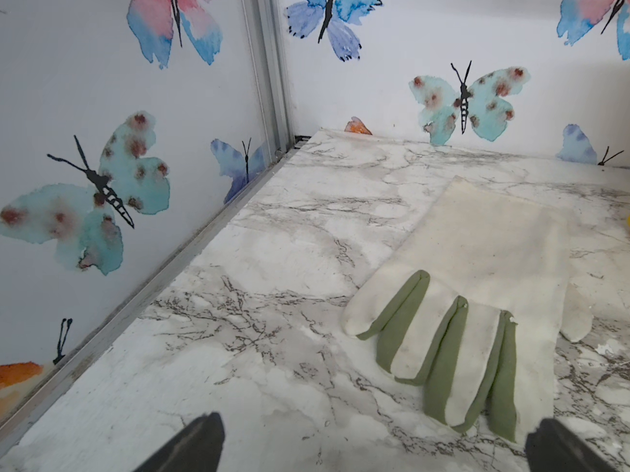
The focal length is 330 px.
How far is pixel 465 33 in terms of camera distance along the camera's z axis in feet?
1.274

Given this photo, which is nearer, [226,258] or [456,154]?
[226,258]

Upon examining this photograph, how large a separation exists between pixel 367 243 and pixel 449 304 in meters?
0.102

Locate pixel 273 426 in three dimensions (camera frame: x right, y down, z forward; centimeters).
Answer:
(-2.3, 10.6, 19.7)

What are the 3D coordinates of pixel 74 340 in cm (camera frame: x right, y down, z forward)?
(-20.3, 8.5, 32.1)

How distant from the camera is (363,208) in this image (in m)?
0.355

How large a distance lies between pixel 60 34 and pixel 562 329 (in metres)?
0.431

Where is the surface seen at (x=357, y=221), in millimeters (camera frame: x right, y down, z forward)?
(46, -14, 337)

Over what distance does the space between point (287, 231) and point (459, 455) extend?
23.2cm

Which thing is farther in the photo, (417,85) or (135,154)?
(417,85)

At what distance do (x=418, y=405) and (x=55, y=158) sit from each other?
1.062ft

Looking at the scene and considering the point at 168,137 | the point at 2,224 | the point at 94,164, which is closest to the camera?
the point at 2,224

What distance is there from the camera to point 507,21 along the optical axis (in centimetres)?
36.3

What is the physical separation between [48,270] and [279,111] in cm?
32.9

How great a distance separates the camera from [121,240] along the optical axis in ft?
1.169

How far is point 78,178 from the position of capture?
1.037 feet

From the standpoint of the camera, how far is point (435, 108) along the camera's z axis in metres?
0.451

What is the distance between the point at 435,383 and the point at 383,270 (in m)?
0.098

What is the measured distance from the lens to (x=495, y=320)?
21.3 cm

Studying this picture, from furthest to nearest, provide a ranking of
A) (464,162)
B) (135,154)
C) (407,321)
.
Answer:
(464,162) > (135,154) > (407,321)

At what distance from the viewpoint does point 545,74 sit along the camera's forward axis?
0.375 m

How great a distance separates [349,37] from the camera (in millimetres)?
444

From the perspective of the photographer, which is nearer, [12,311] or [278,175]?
[12,311]
